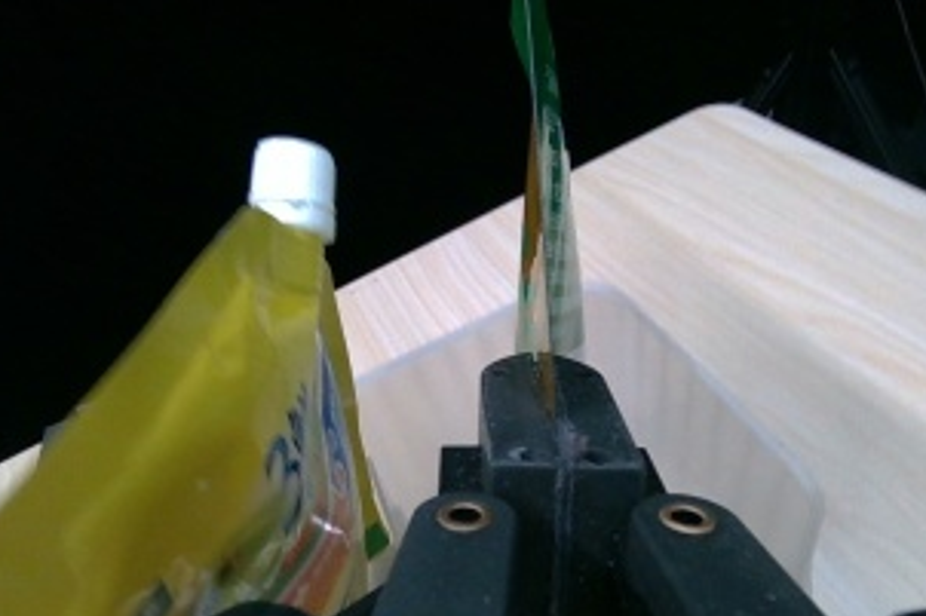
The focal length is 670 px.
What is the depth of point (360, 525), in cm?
22.5
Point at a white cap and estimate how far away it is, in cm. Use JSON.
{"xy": [289, 191], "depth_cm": 15.9}
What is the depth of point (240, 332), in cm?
13.0
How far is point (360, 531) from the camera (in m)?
0.223
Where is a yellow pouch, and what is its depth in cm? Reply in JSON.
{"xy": [182, 513], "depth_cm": 11.4}
